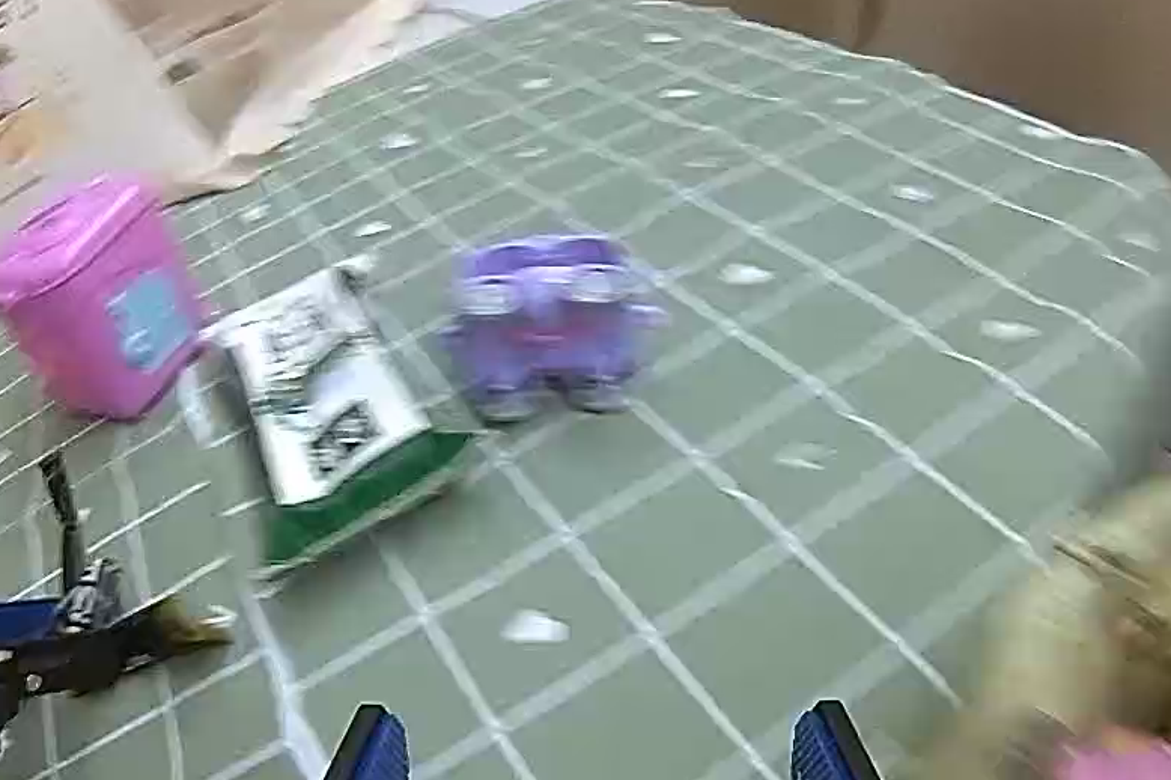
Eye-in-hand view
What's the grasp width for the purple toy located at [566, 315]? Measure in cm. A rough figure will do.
8
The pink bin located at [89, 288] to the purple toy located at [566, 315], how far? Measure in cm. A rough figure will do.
21
